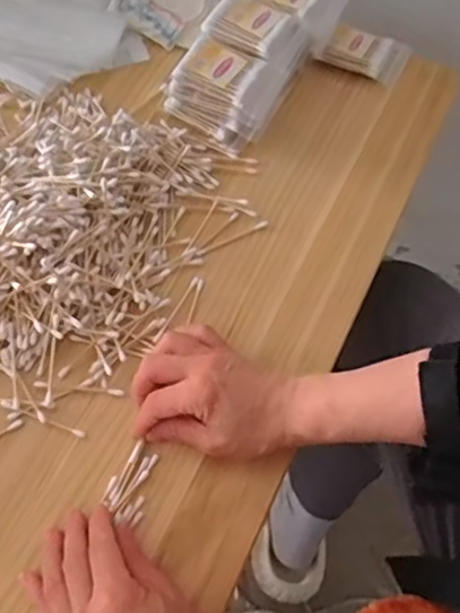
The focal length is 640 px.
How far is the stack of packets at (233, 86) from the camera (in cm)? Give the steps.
Edge pixels: (177, 64), (269, 118)
Physical size ≈ 9.7 cm
Apparent size = √((269 - 177)² + (118 - 64)²) = 107 px
Depth = focal length × physical size / apparent size = 640 × 9.7 / 107 = 58.0 cm
